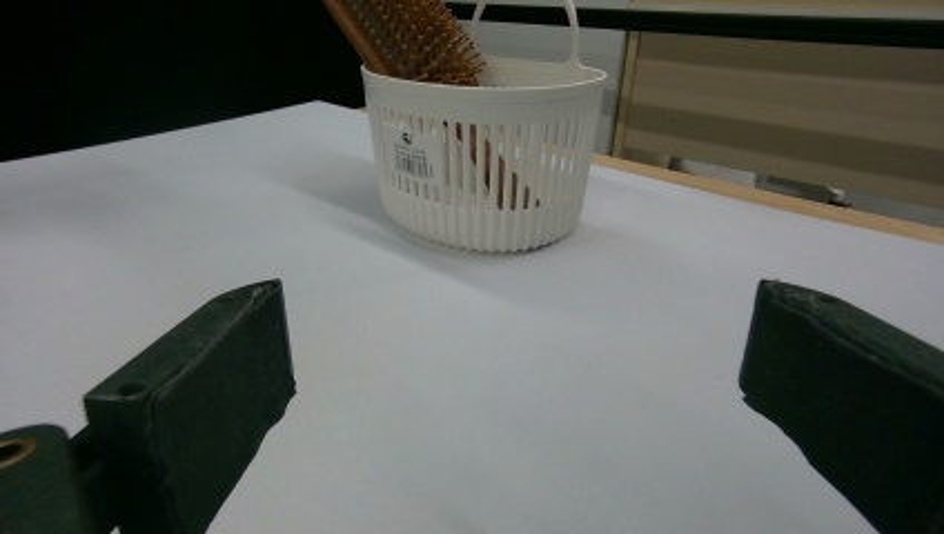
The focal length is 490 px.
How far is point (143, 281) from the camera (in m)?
0.275
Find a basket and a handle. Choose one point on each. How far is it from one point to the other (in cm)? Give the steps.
Basket: at (484, 147), depth ≈ 26.5 cm
Handle: at (575, 32), depth ≈ 30.3 cm
Offset across the image ≈ 10.1 cm
Depth offset = 30.3 − 26.5 = 3.8 cm
Total distance = √(offset across the image² + depth offset²) = √(10.1² + 3.8²) = 10.8 cm
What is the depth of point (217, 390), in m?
0.067
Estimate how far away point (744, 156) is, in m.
1.303
